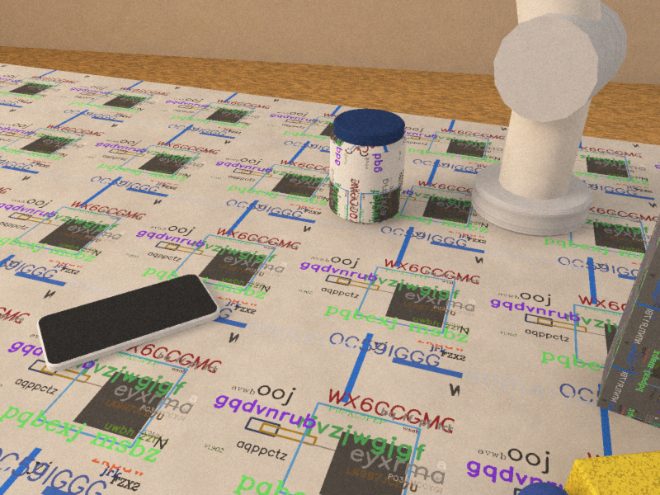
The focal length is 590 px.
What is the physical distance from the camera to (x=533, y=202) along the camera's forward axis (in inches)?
26.80

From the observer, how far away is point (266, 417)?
45.8 cm

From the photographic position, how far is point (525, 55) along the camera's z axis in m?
0.602

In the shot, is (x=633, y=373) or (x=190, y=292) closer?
(x=633, y=373)

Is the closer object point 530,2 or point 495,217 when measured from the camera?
point 530,2

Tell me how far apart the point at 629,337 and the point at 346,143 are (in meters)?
0.351

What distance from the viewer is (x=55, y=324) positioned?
1.745 feet

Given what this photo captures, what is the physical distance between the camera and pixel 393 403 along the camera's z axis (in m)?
0.471

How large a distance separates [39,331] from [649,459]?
19.32 inches

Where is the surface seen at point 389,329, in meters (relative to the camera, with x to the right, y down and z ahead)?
(0.055, 0.076, 0.546)

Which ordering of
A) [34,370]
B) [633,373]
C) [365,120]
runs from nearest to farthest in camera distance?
[633,373]
[34,370]
[365,120]

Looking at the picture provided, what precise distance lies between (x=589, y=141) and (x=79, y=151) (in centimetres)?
77.1

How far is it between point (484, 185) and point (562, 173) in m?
0.088

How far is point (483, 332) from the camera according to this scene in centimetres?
54.5

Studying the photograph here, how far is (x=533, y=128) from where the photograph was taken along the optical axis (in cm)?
64.9

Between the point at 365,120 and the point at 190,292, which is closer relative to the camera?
the point at 190,292

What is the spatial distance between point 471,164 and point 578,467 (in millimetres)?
533

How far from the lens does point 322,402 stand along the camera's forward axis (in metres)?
0.472

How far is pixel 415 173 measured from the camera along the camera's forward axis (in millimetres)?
818

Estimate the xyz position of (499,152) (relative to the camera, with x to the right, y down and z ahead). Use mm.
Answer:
(253, -142, 883)

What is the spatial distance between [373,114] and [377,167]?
0.073m

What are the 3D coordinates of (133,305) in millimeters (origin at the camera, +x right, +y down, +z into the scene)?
(-185, 55, 556)

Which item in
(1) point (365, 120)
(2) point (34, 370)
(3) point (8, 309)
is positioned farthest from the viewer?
(1) point (365, 120)
